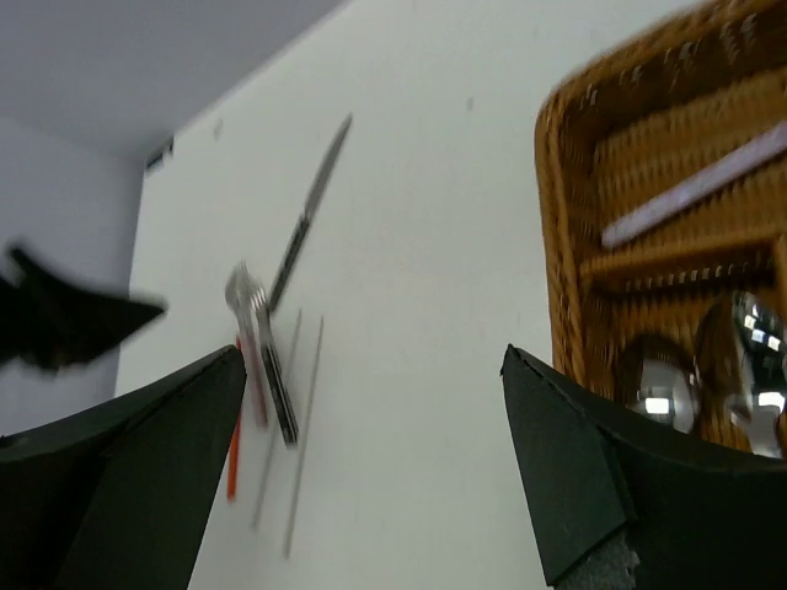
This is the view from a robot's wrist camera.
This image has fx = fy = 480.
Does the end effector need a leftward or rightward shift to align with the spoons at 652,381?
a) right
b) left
a
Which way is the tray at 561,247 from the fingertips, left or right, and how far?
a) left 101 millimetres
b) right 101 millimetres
b
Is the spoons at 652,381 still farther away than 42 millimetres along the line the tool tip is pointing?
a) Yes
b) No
a
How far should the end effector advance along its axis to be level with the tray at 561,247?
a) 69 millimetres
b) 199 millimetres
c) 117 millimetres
c
